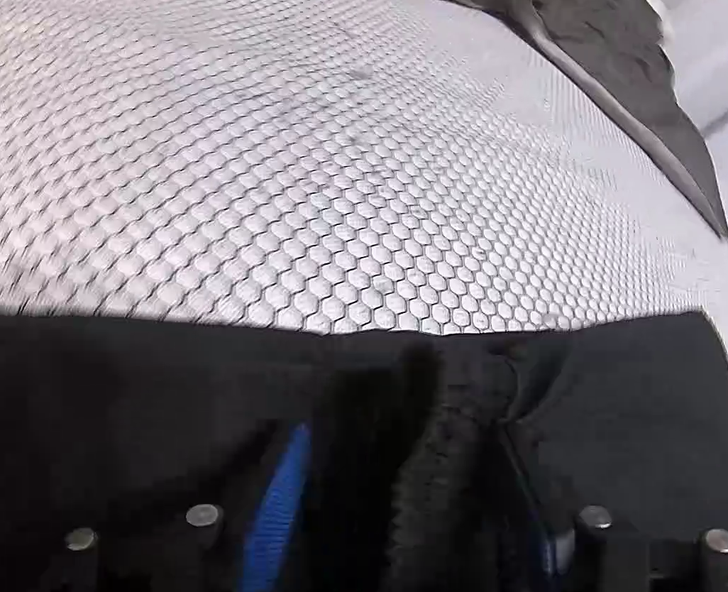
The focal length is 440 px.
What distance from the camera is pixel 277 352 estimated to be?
5.36 inches

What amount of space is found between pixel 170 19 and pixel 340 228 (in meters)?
0.170

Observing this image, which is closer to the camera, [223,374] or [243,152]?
[223,374]

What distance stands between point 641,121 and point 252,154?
0.502 metres

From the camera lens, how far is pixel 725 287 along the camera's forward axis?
0.399 metres

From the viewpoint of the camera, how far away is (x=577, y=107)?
408mm

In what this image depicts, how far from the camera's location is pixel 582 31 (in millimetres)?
452

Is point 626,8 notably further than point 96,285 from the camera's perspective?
Yes

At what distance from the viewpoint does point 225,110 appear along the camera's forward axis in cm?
18.2

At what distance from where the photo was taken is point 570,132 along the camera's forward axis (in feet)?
1.186

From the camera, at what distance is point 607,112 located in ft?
1.473

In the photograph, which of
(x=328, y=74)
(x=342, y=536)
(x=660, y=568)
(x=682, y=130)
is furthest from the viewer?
(x=682, y=130)

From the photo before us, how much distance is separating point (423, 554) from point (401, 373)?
59mm

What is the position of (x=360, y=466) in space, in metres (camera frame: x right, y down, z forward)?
(-0.002, 0.050, 0.124)

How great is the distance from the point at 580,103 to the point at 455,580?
482mm

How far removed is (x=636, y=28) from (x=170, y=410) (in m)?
0.883

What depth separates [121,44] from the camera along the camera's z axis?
174 mm

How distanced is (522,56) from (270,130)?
0.360m

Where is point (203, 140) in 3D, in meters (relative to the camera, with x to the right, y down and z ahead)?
(-0.067, -0.065, 0.168)

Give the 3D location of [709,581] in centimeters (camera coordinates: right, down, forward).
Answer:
(5.8, 4.8, 4.6)

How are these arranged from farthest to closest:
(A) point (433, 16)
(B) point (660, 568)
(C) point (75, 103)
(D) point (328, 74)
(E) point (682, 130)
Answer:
(E) point (682, 130) > (A) point (433, 16) > (D) point (328, 74) > (C) point (75, 103) > (B) point (660, 568)

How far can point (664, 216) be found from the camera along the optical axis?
384 mm

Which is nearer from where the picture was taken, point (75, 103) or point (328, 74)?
point (75, 103)
